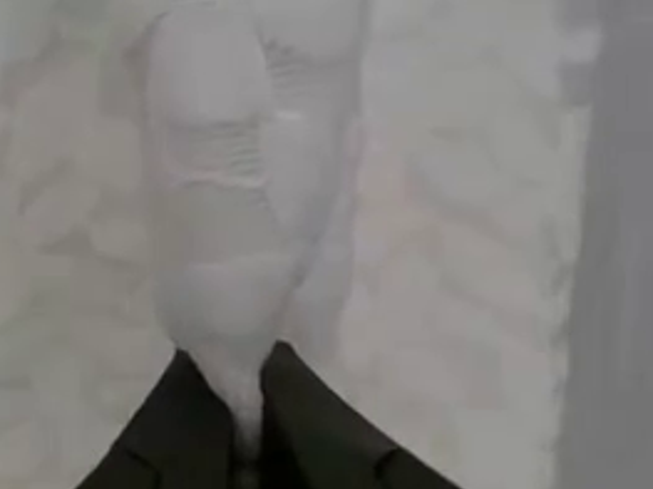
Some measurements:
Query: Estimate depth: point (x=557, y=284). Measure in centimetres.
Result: 20.1 cm
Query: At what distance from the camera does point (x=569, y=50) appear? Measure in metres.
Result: 0.194 m
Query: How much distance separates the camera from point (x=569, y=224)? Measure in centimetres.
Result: 20.0 cm
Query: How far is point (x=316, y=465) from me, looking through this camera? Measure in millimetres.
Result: 72 mm
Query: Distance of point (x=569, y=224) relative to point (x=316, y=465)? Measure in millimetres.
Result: 142 mm
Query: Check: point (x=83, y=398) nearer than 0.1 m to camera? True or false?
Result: False
